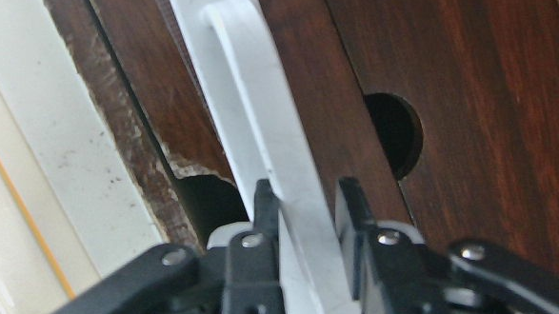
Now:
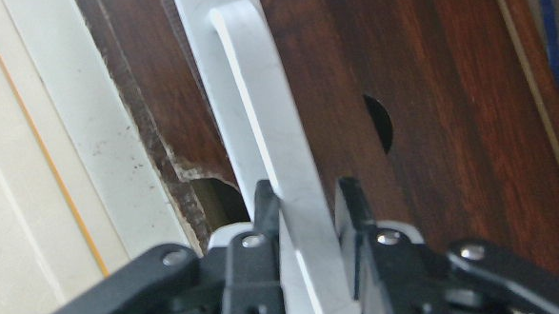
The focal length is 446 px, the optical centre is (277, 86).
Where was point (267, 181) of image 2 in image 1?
moved
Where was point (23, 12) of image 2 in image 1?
out of view
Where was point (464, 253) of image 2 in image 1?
on the gripper
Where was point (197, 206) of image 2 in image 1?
[188, 230]
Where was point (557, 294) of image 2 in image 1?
on the gripper
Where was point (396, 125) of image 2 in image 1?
[427, 129]
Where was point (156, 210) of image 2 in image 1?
[138, 233]
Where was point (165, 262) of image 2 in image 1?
on the gripper
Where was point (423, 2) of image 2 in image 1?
out of view
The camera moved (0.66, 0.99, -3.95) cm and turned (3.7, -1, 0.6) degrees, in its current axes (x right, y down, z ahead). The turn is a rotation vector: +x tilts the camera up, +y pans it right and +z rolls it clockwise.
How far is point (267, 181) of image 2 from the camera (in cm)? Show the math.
In image 1: it moved, so can't triangulate
Depth by eye ≈ 14.8 cm
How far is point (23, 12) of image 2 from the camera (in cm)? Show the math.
In image 1: out of view, so can't triangulate
Depth by eye ≈ 19.3 cm
